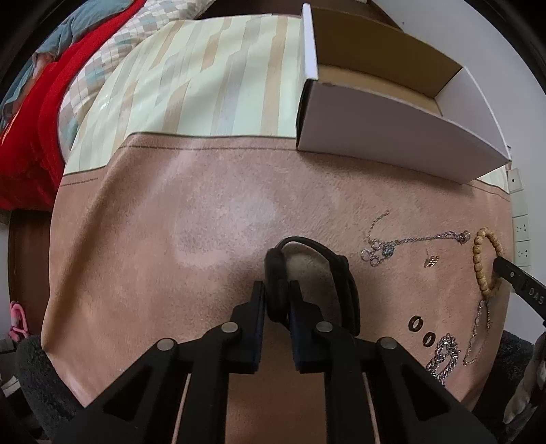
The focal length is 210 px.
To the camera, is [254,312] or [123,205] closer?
[254,312]

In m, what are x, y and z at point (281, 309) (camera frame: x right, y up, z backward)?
(0.004, -0.038, -0.099)

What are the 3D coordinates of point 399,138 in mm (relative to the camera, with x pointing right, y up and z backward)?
(89, 66, -119)

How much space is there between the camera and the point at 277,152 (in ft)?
0.44

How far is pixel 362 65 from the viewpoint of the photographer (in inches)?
5.81

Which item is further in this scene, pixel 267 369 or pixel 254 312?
pixel 267 369

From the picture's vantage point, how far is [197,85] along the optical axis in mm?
129

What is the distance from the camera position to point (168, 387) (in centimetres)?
4.9

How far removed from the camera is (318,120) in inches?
4.59

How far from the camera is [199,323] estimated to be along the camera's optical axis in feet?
0.38

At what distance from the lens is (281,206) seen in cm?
12.7

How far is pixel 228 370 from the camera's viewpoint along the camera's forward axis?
0.06 m

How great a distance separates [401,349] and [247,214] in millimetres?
108

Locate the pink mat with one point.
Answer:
(171, 239)

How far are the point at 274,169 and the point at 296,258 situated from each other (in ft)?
0.19

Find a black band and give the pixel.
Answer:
(345,273)

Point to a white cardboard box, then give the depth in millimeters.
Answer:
(392, 130), 112 millimeters

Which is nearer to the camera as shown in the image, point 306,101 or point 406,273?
point 306,101

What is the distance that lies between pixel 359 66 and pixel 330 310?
0.22 m

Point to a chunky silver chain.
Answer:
[444,355]

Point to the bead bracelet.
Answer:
(479, 237)

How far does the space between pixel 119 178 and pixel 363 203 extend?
0.564ft
